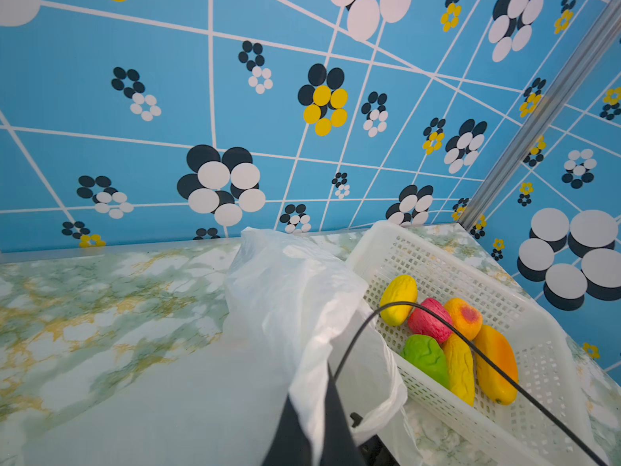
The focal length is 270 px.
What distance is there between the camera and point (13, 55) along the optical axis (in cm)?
29.7

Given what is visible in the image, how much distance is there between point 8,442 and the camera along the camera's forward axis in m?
0.293

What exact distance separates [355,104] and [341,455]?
19.97 inches

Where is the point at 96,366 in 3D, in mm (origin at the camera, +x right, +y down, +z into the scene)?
(-275, 159, 352)

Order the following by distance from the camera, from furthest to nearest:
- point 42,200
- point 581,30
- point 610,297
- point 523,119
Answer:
1. point 523,119
2. point 610,297
3. point 581,30
4. point 42,200

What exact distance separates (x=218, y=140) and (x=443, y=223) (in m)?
0.707

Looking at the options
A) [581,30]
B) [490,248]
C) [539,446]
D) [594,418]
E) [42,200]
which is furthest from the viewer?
[490,248]

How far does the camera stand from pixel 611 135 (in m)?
0.546

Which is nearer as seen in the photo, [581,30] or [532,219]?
[581,30]

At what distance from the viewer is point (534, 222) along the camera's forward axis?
690 mm

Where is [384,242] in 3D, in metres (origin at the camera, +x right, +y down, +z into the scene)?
(0.152, 0.015, 0.546)

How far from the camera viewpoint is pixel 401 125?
1.798 feet

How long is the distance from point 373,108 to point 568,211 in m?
0.536

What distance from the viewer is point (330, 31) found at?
390 millimetres

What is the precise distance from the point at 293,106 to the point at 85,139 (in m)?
0.316

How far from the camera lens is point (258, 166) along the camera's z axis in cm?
50.0

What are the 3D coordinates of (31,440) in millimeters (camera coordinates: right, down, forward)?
(-296, 204, 297)

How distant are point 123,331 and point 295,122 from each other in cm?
40.8

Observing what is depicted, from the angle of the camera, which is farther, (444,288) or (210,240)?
(210,240)

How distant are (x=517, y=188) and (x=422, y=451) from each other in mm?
660

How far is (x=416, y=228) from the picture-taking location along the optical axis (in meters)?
0.741

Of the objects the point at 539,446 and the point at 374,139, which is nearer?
the point at 539,446

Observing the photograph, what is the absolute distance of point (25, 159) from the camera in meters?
0.369
